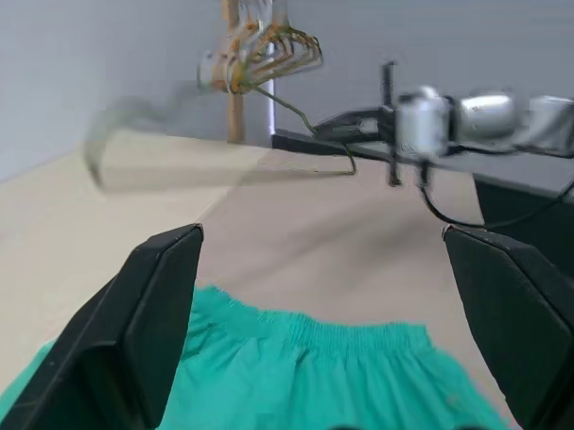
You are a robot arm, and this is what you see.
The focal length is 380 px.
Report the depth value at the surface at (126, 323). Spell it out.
Sixty-one millimetres
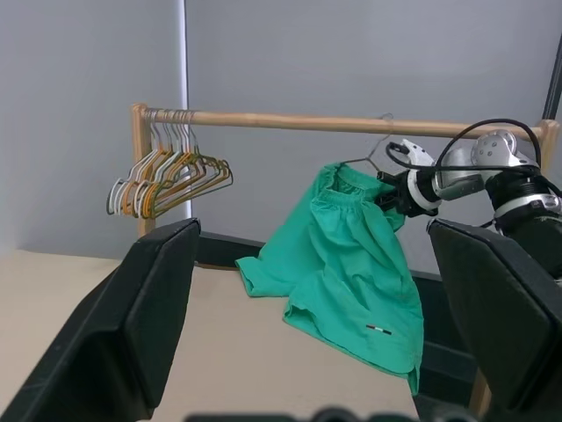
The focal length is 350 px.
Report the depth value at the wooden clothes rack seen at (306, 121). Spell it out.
Five hundred ninety-three millimetres
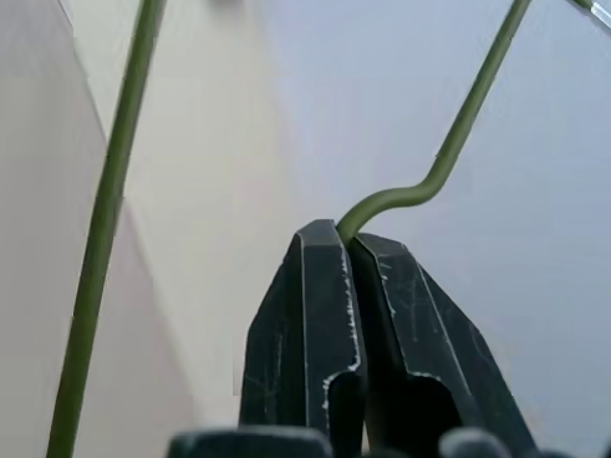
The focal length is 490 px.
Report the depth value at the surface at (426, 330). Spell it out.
Sixty-five millimetres
